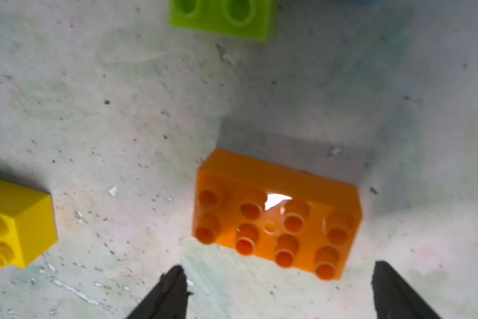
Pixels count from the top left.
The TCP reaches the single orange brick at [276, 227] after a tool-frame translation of 0.00m to the right, 0.01m up and 0.01m forward.
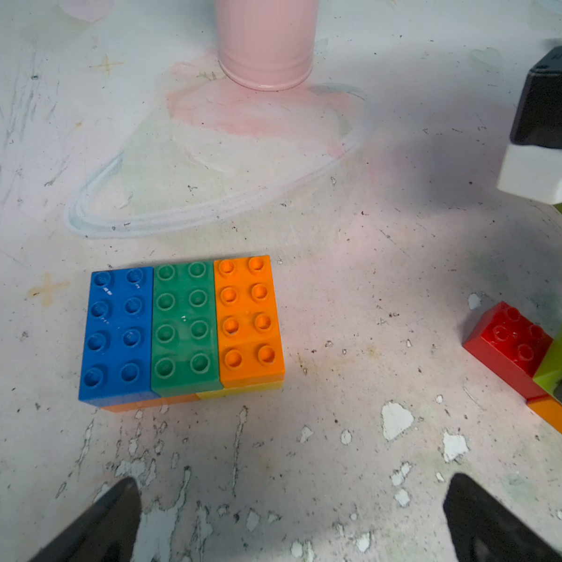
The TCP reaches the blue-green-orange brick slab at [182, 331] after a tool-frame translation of 0.06m to the left, 0.00m up and 0.07m forward.
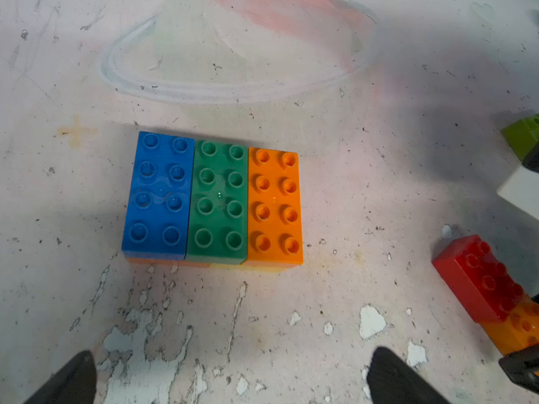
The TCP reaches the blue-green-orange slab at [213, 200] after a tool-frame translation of 0.01m to the left, 0.01m up and 0.08m forward.
